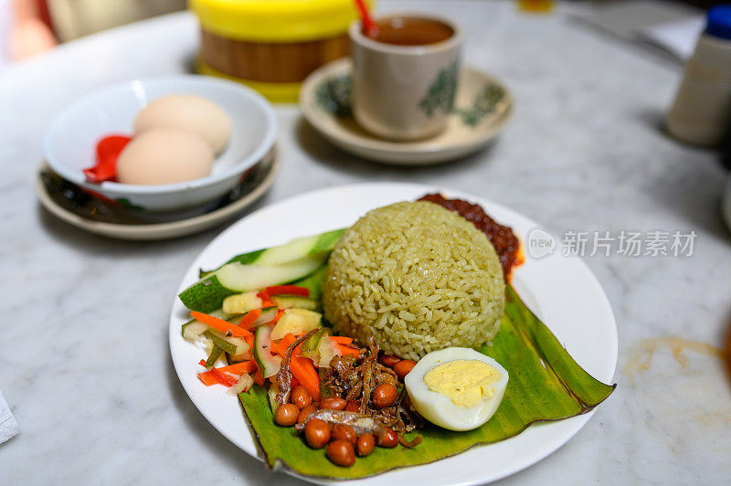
Which is further into the scene, the white saucer located at (166,226) or the halved boiled egg located at (457,387)?
the white saucer
Work out how much farther the ceramic coffee cup located at (404,82) lies from the camera than the cucumber slice located at (287,250) does.
9.5 cm
I want to know how far the sliced green cucumber located at (245,280) is from the camera.
40.0 cm
Is the white ceramic bowl in excess of 100 cm from the lens? Yes or no?
no
In the actual world, the ceramic coffee cup located at (404,82) is how far from the white saucer located at (166,226)?
18.4 cm
Estimate the distance that separates the cucumber slice located at (287,250) and the halved boiled egg located at (457,387).
12.4 cm
Compute the depth of point (26,158) in camera coordinates.
54.4 cm
Could you estimate how far point (466,380) is from the camera?
35.1 cm
